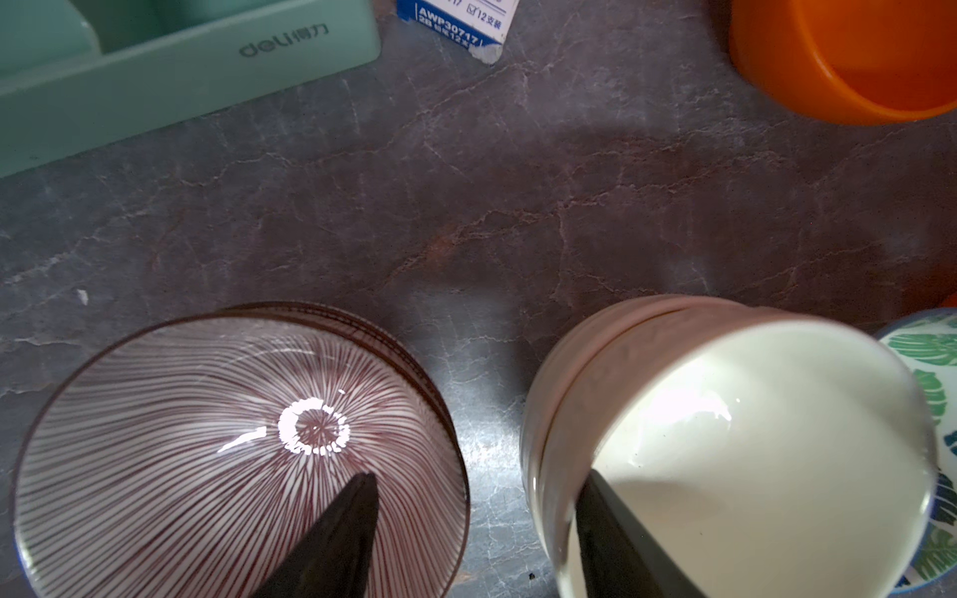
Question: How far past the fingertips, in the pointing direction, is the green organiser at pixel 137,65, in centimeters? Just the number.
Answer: 6.4

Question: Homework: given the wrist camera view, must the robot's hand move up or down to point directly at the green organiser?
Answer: up

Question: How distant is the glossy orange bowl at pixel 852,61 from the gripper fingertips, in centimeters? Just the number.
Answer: 24.2

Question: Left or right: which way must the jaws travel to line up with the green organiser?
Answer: left

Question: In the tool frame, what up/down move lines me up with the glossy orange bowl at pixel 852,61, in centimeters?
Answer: up: 10.9

